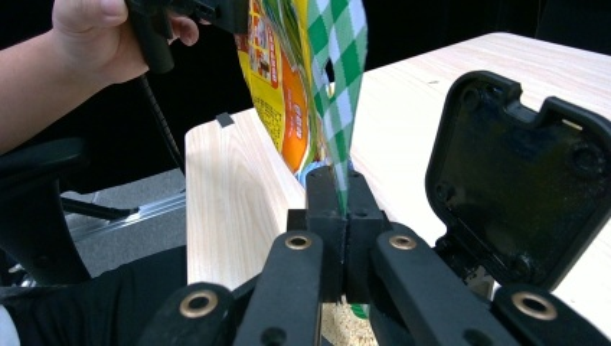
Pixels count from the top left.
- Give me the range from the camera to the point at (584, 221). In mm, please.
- about 93 mm
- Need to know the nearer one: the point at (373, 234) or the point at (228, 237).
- the point at (373, 234)
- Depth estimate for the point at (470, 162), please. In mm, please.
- about 135 mm
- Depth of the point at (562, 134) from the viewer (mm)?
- about 95 mm
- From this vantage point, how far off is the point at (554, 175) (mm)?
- about 99 mm
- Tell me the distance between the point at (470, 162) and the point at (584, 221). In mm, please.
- about 48 mm
